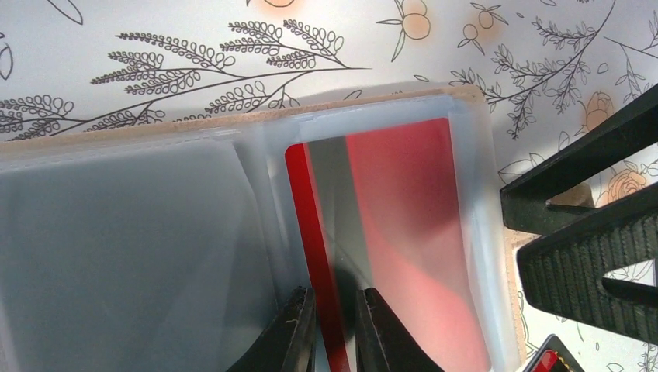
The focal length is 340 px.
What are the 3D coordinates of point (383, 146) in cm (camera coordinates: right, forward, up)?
(1.6, 10.1, 1.1)

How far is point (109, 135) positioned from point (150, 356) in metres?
0.058

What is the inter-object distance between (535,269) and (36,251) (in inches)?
4.63

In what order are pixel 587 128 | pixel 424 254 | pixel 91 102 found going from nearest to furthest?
pixel 91 102
pixel 424 254
pixel 587 128

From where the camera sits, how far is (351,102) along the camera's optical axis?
0.348ft

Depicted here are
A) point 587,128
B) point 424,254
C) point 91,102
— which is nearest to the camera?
point 91,102

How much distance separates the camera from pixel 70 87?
8.3cm

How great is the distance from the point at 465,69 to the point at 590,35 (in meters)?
0.067

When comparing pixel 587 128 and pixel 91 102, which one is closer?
pixel 91 102

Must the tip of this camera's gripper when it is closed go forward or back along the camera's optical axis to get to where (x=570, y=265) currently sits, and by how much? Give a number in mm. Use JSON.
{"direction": "back", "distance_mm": 21}

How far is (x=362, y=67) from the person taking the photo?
4.23 inches

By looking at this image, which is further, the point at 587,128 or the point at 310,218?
the point at 587,128

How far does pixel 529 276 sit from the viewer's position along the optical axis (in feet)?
0.262

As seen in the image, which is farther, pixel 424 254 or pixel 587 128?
pixel 587 128

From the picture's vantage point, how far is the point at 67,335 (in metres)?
0.079

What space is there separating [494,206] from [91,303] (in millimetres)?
123

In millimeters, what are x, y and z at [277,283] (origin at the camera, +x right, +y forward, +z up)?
(-15, 94, -27)

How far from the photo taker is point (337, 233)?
0.097m

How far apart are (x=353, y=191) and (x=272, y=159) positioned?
0.025 meters

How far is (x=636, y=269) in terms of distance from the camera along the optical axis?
0.147m

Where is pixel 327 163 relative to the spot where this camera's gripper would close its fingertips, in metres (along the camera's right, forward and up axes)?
(-0.003, 0.001, 0.041)

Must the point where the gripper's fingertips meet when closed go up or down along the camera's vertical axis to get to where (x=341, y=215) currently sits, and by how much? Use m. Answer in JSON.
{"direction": "up", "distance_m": 0.026}

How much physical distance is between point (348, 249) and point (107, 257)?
62 mm

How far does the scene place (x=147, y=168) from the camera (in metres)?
0.086

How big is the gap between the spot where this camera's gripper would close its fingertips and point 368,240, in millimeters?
21

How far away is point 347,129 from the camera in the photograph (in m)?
0.098

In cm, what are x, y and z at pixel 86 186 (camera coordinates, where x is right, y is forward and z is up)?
(-6.0, 8.2, 0.0)
